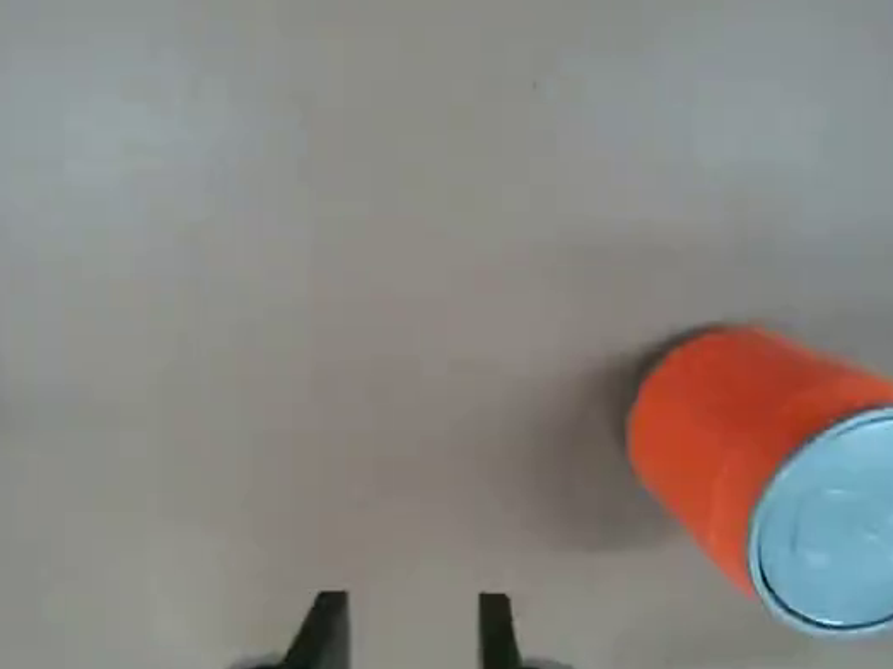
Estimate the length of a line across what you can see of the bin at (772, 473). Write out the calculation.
Actual size ≈ 16.2 cm
Opposite edges: (731, 580), (873, 376)
Apparent size = √((873 - 731)² + (580 - 376)²) = 249 px
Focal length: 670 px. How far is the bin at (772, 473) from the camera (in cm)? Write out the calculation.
Depth = focal length · actual size / apparent size = 670 · 16.2 / 249 = 43.6 cm
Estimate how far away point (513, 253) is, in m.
0.540
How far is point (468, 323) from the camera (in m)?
0.556
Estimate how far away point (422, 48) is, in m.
0.483
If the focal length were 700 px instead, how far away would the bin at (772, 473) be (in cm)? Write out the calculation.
Depth = focal length · actual size / apparent size = 700 · 16.2 / 249 = 45.5 cm
